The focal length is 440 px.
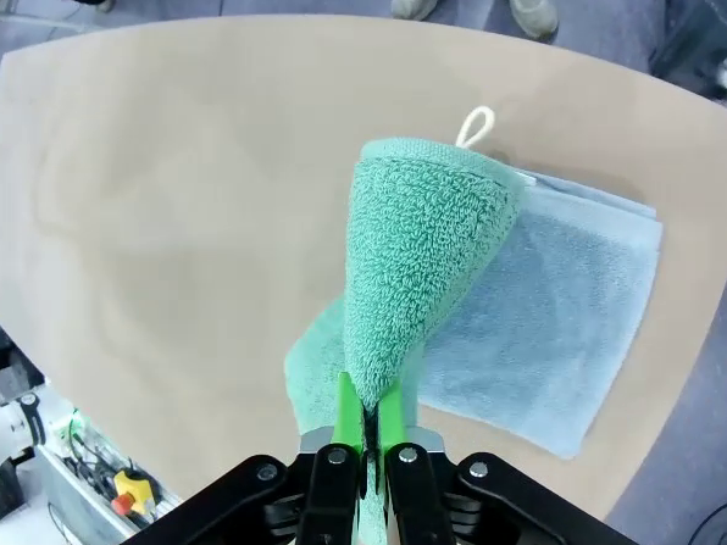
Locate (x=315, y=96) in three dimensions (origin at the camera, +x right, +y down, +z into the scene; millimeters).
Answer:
(-40, -149, 353)

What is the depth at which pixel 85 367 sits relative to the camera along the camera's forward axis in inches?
22.82

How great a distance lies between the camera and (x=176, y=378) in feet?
1.57

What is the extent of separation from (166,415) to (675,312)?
0.55m

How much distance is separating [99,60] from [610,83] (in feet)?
1.94

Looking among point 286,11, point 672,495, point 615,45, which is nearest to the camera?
point 615,45

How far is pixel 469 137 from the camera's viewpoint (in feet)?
1.00

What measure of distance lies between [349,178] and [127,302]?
0.34 meters

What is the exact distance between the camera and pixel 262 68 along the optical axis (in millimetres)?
371

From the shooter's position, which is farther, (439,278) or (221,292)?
(221,292)

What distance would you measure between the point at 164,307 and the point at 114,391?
0.674ft

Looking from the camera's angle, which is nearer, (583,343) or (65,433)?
(583,343)

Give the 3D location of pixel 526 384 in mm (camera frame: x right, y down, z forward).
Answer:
(113, 77, 285)

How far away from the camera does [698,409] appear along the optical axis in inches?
38.36

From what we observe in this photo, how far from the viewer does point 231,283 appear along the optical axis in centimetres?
41.8

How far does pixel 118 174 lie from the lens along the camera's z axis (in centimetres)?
47.5

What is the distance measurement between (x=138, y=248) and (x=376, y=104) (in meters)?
0.33

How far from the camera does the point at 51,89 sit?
0.54m

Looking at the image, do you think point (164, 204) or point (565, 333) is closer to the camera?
point (565, 333)

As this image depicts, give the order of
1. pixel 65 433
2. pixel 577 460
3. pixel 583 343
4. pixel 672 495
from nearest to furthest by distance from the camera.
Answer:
1. pixel 583 343
2. pixel 577 460
3. pixel 65 433
4. pixel 672 495

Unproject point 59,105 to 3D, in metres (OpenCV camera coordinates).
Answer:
(-0.462, -0.262, 0.530)

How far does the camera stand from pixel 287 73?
0.36 meters

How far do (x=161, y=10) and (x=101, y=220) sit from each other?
5.334 ft
